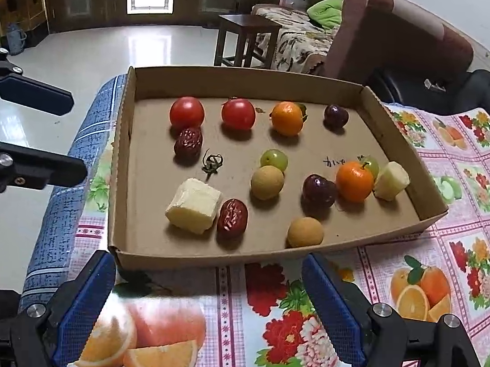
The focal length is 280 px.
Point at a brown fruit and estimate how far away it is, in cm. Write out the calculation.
Position in the image: (233, 211)
Opposite edges: (218, 218), (247, 218)
Size in the image = 247 - 218 = 29 px
Actual size ≈ 2.0 cm
Distance from the camera = focal length · actual size / size in the image = 280 · 2.0 / 29 = 19.3 cm
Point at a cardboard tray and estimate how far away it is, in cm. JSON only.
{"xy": [146, 175], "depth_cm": 22.0}
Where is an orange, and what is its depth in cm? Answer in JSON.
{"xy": [164, 366], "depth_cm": 13.4}
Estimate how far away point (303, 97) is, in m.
0.318
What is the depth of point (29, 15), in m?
1.992
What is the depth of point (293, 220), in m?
0.208
